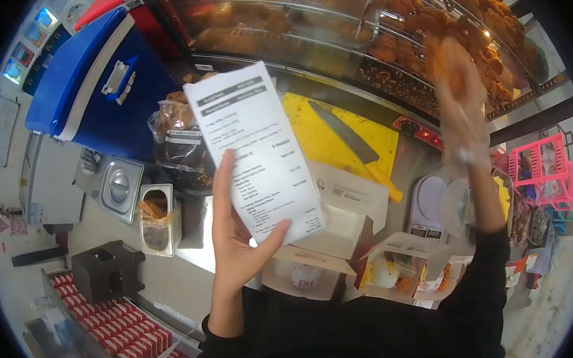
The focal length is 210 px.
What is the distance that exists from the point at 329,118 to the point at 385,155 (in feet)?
0.602

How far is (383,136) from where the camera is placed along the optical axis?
52.3 centimetres

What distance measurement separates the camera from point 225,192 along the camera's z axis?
180mm

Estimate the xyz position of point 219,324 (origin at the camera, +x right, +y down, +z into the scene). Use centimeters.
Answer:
(-10.1, 21.2, 23.3)

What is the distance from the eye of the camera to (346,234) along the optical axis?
50.2 cm

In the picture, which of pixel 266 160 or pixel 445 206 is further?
pixel 445 206

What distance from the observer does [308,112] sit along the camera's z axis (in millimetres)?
544

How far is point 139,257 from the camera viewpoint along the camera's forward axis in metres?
1.185

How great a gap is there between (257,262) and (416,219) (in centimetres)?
48.3

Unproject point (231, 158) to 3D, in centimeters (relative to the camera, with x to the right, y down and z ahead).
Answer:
(-5.0, -1.9, 18.2)

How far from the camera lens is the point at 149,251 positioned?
0.412m

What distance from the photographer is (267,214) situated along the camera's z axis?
202mm

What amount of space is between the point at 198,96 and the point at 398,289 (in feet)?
1.972

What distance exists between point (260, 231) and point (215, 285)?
0.296 ft

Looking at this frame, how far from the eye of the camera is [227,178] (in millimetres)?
181

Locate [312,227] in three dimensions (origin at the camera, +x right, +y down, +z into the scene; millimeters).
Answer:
(29, 53, 220)

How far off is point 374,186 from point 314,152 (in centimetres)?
20.3

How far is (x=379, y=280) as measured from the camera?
45.3cm

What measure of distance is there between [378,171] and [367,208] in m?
0.131

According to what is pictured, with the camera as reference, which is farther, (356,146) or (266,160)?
(356,146)
